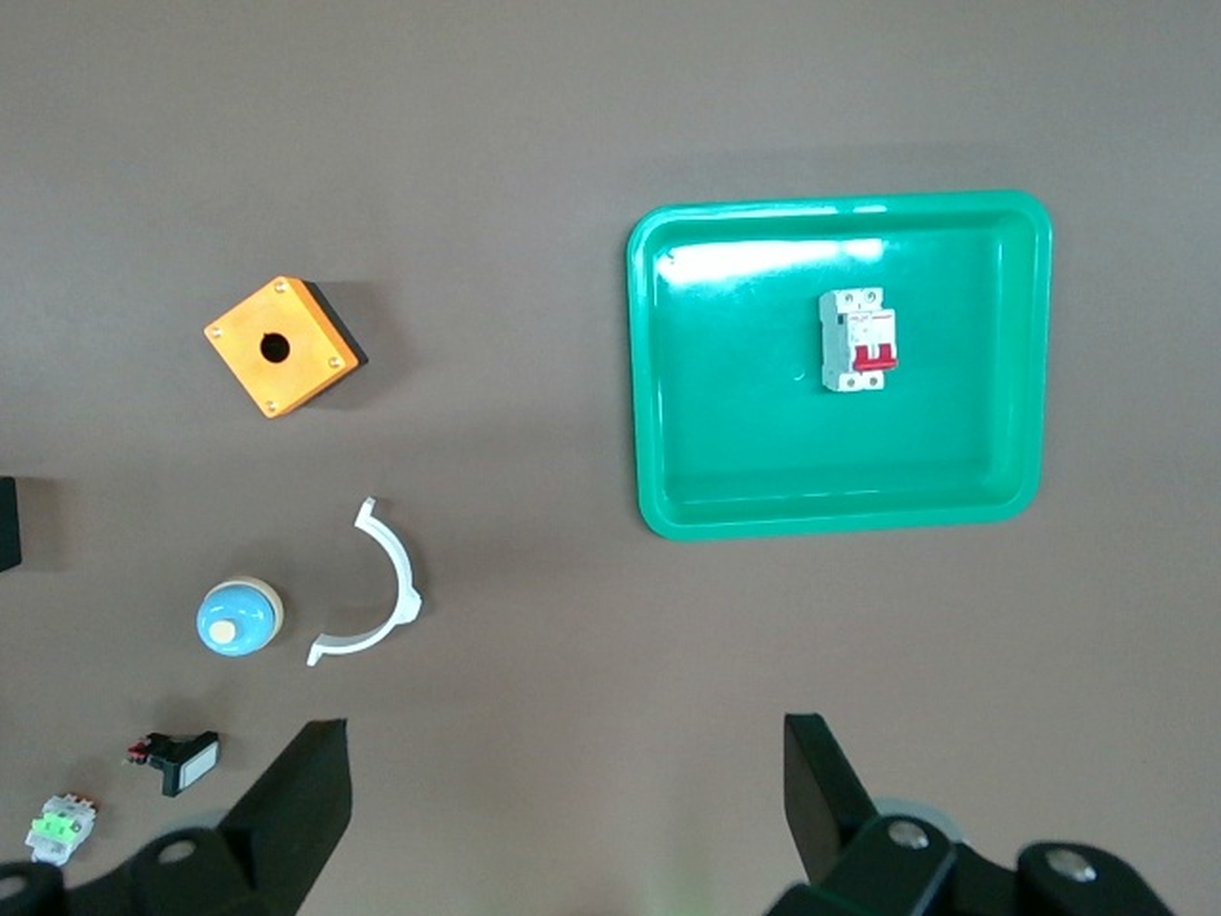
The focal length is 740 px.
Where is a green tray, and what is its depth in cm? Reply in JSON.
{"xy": [748, 449], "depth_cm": 61.5}
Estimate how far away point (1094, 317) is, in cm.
60.5
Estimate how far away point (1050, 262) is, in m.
0.563
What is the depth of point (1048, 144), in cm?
58.0
